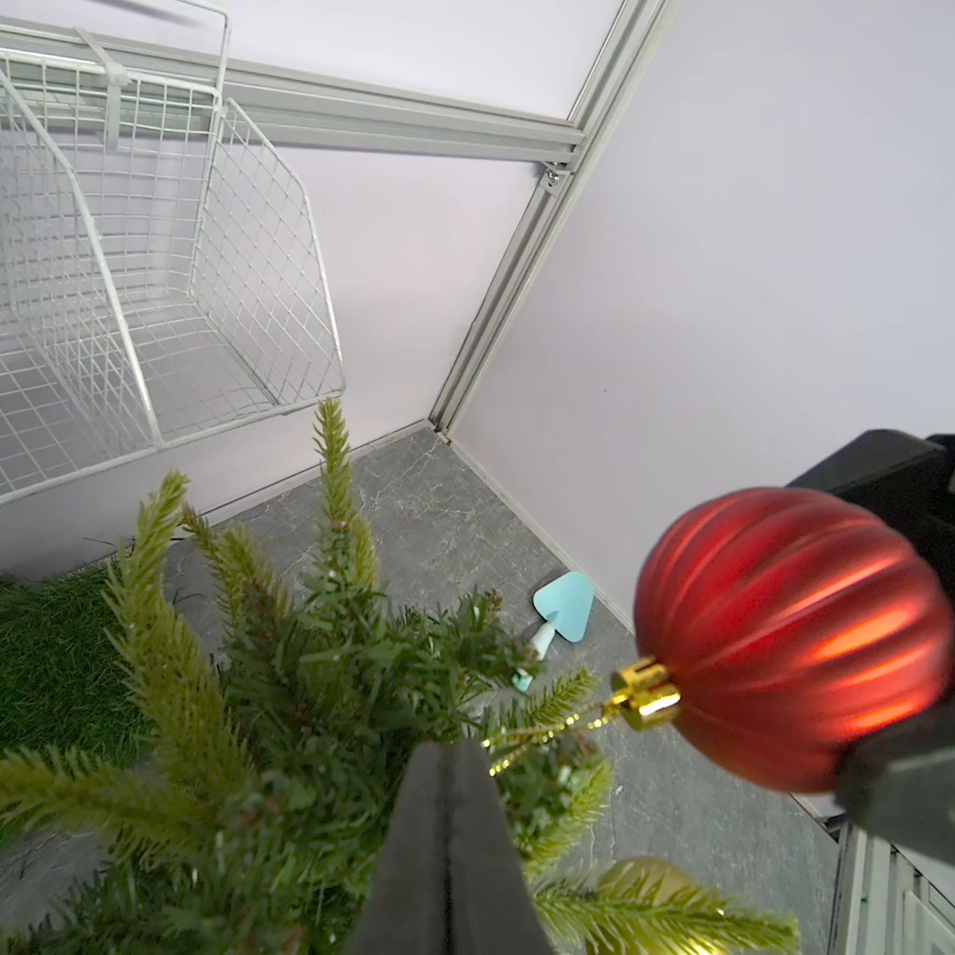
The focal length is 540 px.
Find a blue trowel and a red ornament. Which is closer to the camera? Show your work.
Blue trowel: pixel (563, 602), depth ~ 66.9 cm
Red ornament: pixel (790, 602), depth ~ 9.1 cm
Depths: 9.1 < 66.9
Closer: red ornament
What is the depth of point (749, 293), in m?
0.552
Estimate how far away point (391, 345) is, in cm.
64.2
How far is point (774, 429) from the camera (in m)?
0.570
